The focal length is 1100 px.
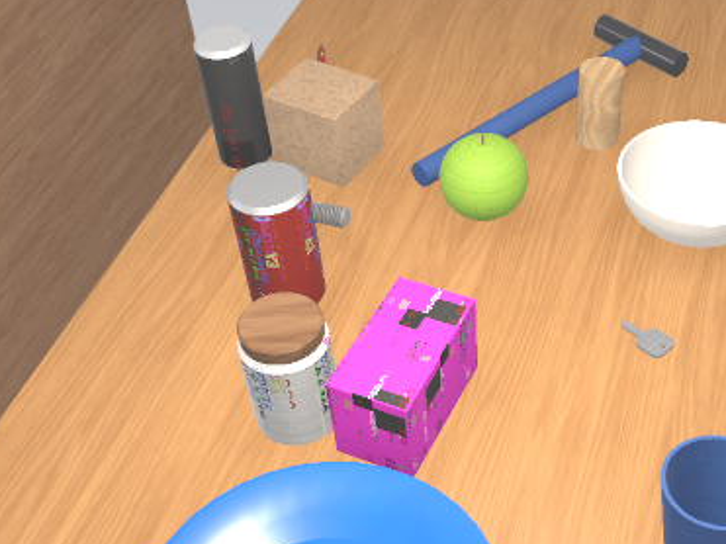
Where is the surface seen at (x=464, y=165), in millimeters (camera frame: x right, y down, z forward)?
(90, -93, 970)

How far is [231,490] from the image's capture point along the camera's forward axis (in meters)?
0.792

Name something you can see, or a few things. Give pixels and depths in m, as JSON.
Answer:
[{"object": "box", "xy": [404, 376], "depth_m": 0.782}, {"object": "can", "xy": [233, 96], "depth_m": 1.041}, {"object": "cylinder", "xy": [599, 102], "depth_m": 1.040}]

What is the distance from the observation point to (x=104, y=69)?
156.3 centimetres

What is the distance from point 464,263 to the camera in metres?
0.978

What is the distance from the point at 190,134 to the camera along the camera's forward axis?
1827mm

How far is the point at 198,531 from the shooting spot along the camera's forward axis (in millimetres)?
773

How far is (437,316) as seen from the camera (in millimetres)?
823

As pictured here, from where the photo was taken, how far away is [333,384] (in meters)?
0.783

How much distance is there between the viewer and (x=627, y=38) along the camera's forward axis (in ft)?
3.860
